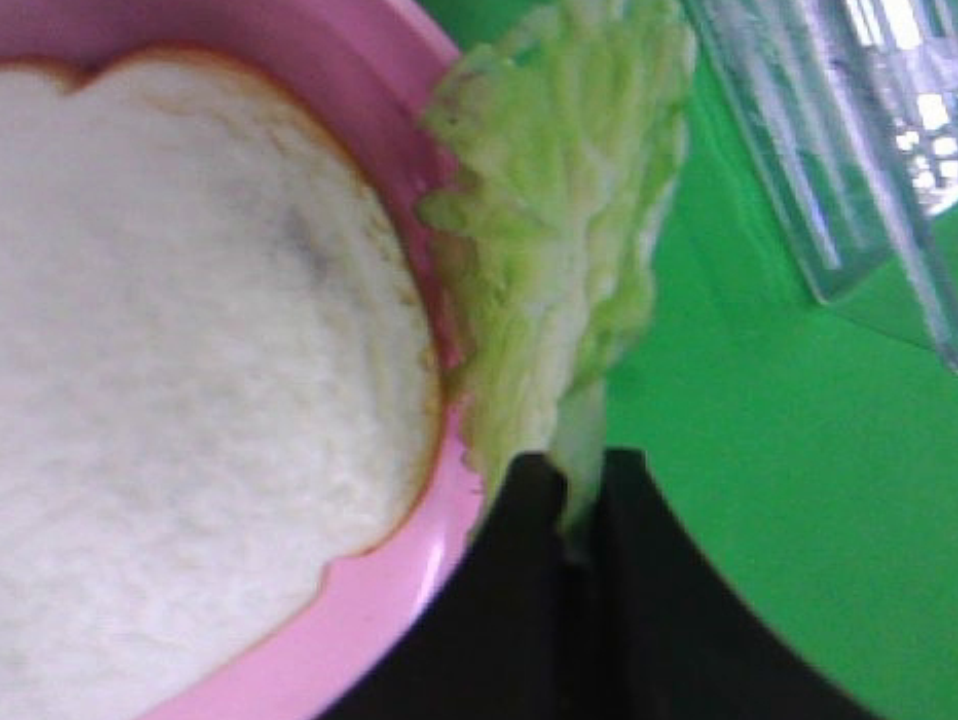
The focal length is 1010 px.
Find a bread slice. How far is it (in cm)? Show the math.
Position in the image: (177, 406)
Edge pixels: (177, 50), (177, 690)
Span in pixels = 690 − 50 = 640 px
True span ≈ 10.1 cm
Depth = focal length × true span ÷ span in pixels = 1010 × 10.1 ÷ 640 = 15.9 cm
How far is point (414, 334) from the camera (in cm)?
18.0
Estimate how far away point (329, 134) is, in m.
0.172
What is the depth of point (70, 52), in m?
0.158
